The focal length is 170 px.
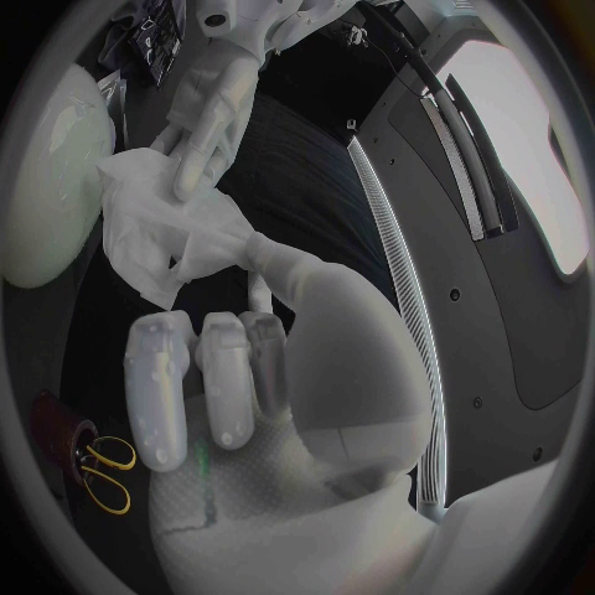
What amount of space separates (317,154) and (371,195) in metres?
0.762

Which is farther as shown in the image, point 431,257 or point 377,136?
point 377,136

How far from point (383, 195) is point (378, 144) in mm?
693

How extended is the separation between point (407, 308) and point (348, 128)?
2.284 meters

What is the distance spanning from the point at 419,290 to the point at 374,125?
1.976 m

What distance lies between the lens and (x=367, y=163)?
5.929 feet

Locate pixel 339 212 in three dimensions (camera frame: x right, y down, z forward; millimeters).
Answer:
(378, -554, 1267)

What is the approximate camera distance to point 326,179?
1357 millimetres

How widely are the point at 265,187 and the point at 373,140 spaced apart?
1926mm

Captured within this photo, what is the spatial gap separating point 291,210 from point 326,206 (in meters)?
0.384

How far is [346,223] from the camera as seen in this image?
4.180 feet

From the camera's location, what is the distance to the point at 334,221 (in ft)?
3.856

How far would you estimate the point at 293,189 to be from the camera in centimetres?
102.7

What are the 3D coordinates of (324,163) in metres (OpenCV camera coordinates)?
(0.315, -1.081, 1.454)

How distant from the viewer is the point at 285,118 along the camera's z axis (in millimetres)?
1413

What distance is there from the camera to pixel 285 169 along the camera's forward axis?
1059 millimetres

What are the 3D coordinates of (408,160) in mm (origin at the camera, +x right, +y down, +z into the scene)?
(1224, -1159, 1285)

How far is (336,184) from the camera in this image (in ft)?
4.676

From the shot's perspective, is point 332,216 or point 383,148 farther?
point 383,148

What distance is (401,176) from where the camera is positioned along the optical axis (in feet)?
4.513
